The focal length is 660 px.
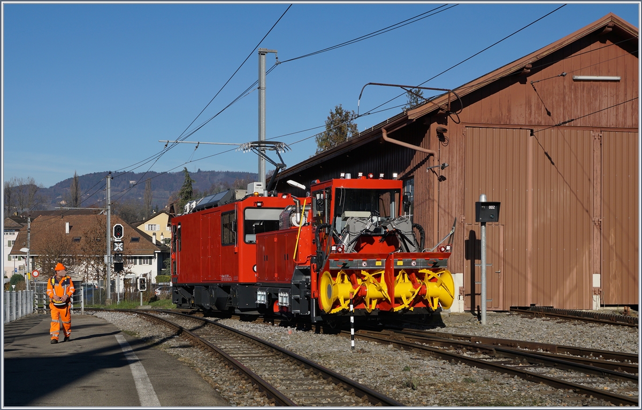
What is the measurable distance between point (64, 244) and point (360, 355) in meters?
61.2

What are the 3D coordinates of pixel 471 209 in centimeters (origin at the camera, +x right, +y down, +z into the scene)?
(452, 14, 1989)

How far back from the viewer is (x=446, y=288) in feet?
45.4

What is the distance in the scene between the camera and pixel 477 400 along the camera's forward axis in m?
8.17

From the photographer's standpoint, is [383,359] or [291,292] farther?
[291,292]

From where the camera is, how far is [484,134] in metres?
20.2

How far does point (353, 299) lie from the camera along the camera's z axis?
43.9ft

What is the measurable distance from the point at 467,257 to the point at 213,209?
25.7ft

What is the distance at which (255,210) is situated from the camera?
18.4 m

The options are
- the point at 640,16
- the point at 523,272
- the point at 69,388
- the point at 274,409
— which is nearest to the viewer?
the point at 274,409

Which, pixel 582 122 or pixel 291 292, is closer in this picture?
pixel 291 292

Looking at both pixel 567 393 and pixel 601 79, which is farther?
pixel 601 79

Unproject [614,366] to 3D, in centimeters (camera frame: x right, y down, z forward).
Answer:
(439, 243, 992)

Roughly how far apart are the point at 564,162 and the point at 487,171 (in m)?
2.57

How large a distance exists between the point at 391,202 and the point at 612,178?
963cm

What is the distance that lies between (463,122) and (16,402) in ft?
49.4

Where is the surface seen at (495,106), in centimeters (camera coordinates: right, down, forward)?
(532, -302, 2025)

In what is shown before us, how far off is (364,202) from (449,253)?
2201 millimetres

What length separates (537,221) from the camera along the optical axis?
66.7 feet

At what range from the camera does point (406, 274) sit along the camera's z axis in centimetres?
1375

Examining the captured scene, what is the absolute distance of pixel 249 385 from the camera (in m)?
9.31

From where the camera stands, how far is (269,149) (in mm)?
25266

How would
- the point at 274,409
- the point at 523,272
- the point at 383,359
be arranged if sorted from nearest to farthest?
the point at 274,409
the point at 383,359
the point at 523,272
